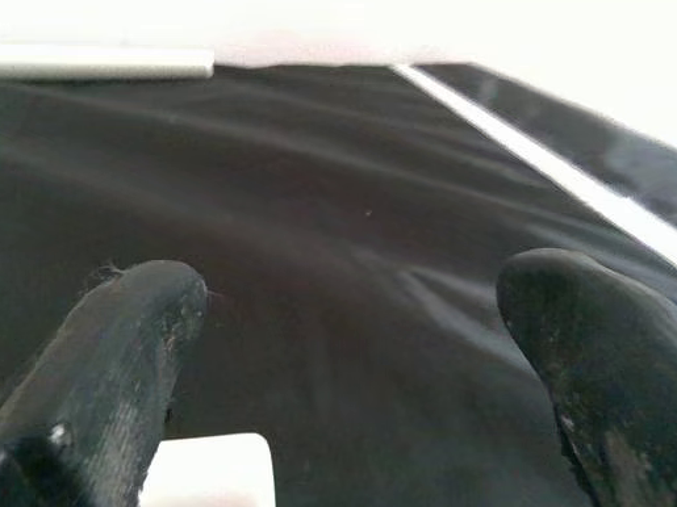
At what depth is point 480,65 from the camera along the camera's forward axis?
2.501 ft

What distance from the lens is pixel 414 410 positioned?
22.7cm

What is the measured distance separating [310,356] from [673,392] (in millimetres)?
189

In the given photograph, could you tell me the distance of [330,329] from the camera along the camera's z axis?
0.854 feet

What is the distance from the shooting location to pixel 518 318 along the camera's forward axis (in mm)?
95

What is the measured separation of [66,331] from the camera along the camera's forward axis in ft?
0.22

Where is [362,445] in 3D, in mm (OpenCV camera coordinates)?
(9, 74, 209)

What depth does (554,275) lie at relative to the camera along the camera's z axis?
87mm

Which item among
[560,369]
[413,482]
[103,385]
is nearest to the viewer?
[103,385]

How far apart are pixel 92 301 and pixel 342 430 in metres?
0.16

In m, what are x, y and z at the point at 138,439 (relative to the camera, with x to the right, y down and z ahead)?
(-0.026, 0.024, 0.069)

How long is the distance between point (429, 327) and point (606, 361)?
198mm

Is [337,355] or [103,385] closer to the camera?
[103,385]

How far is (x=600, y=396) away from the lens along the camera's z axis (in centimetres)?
7.3

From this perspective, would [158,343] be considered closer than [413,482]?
Yes

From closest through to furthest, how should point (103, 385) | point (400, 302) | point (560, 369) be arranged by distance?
point (103, 385) < point (560, 369) < point (400, 302)

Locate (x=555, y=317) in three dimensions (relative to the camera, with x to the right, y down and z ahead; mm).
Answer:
(34, 10, 85)

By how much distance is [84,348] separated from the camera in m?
0.06

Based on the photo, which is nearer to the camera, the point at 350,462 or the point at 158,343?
the point at 158,343

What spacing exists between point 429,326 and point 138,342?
0.22 m

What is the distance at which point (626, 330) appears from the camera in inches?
2.84
